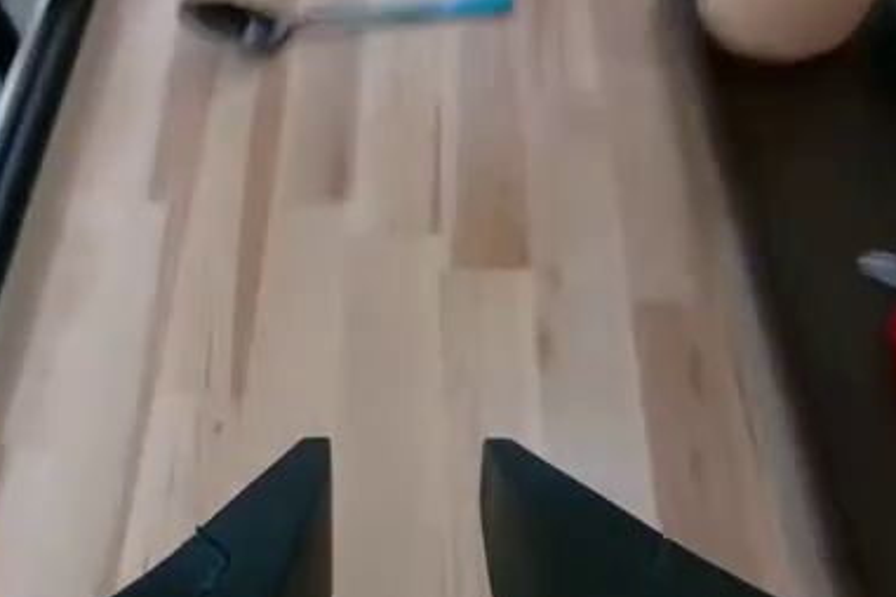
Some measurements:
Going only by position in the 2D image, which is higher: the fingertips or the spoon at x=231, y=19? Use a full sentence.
In the 2D image, the spoon at x=231, y=19 appears higher than the fingertips.
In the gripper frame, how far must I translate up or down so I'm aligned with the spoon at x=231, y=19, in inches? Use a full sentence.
Relative to where the jaws point in the wrist view, the spoon at x=231, y=19 is 3.4 inches up.
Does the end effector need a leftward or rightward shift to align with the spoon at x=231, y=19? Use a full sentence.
In this image, the spoon at x=231, y=19 sits on the gripper's left.
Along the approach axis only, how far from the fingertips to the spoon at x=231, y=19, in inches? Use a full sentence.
The forward offset of the spoon at x=231, y=19 from the gripper's fingertips along the gripper's pointing direction is 16.1 inches.
